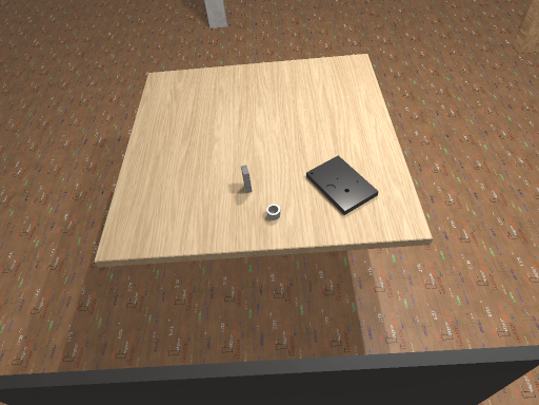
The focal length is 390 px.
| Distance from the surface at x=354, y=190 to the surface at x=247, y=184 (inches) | 11 |
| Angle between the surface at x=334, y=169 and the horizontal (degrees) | 0 |
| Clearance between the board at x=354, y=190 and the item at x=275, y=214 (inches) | 5 |
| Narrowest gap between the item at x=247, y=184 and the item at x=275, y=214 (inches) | 3 |
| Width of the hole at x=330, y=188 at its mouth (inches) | 1 |
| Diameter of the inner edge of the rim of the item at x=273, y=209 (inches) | 1 |
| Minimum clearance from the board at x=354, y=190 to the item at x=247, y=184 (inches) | 6 |
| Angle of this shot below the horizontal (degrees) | 51 |
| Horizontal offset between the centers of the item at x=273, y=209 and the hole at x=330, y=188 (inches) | 7 |
